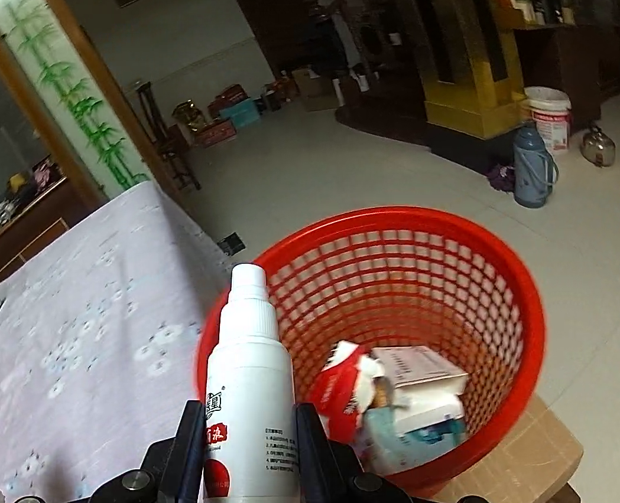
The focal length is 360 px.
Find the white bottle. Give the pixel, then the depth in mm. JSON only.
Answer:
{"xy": [251, 377], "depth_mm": 105}

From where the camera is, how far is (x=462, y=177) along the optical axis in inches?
72.26

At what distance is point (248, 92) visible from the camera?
4.428m

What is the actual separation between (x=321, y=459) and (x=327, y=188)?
6.967 ft

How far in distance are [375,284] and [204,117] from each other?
14.753 ft

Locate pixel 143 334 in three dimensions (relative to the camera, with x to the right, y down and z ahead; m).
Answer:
(-0.143, 0.070, 0.285)

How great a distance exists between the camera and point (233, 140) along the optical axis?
3.802m

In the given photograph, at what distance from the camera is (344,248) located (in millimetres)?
288

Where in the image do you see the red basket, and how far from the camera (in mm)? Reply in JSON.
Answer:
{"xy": [372, 288], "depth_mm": 295}

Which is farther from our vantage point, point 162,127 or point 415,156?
point 162,127

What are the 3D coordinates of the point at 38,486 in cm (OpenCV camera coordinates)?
(-21.3, 18.2, 18.2)

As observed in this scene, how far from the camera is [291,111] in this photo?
398.8 centimetres

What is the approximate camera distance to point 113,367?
268mm

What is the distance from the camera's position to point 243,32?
4.090 meters

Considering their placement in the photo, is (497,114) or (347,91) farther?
(347,91)

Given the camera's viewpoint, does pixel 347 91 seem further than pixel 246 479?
Yes

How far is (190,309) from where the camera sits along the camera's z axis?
30.6cm

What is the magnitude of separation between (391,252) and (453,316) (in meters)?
0.069

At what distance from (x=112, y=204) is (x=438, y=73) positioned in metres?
1.714
